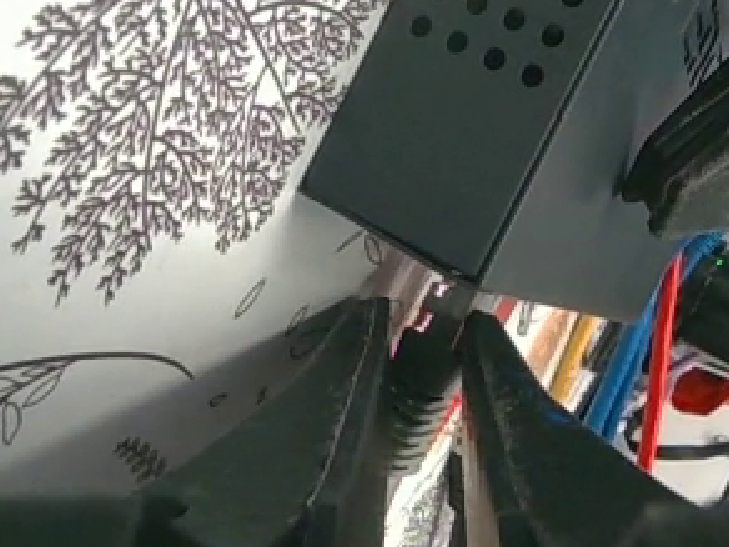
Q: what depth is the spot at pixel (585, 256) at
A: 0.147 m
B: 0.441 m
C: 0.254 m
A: A
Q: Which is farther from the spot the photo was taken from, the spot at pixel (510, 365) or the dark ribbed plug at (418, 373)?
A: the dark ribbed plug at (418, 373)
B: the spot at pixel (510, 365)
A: A
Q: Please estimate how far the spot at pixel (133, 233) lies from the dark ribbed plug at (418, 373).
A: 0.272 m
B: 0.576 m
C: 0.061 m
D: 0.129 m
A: C
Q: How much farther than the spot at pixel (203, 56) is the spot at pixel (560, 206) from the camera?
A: 0.035 m
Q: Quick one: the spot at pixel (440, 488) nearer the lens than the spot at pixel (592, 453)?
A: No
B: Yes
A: A
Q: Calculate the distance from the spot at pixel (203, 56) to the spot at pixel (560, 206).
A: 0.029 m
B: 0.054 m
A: B
